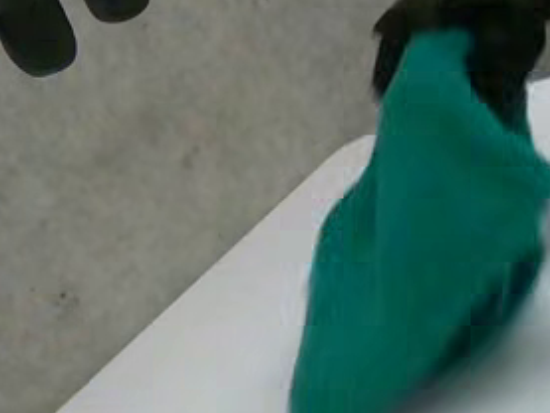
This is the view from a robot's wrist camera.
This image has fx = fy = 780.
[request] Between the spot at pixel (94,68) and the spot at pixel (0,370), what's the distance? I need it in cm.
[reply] Roughly 30.1 centimeters.
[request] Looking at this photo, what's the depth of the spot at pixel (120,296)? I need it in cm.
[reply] Roughly 76.9 centimeters.
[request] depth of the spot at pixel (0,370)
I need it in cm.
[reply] Roughly 68.4 centimeters.
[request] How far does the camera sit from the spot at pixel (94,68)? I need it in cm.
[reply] Roughly 79.0 centimeters.
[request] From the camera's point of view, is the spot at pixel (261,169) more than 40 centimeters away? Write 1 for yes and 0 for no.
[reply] 1
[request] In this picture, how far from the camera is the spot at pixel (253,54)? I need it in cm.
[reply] Roughly 93.5 centimeters.
